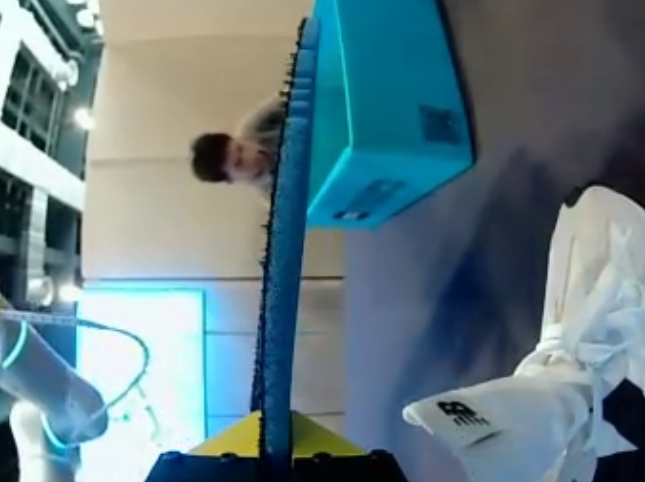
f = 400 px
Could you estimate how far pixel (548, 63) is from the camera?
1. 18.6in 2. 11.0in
2
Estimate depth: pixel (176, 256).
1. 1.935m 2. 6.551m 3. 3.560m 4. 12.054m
1
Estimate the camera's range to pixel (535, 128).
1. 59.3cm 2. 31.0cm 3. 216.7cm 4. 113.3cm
2
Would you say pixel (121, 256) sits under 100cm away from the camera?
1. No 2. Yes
1
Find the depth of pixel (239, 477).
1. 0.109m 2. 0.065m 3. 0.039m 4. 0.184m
2
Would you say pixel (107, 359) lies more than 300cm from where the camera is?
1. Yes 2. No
2
